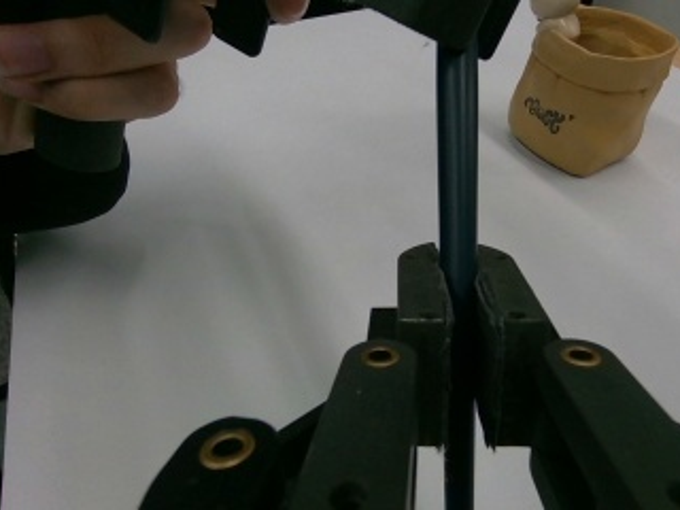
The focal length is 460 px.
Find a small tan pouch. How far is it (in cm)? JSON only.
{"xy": [596, 75], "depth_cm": 24.6}
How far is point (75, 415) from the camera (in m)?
0.177
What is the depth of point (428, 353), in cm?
7.4
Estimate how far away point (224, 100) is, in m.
0.353
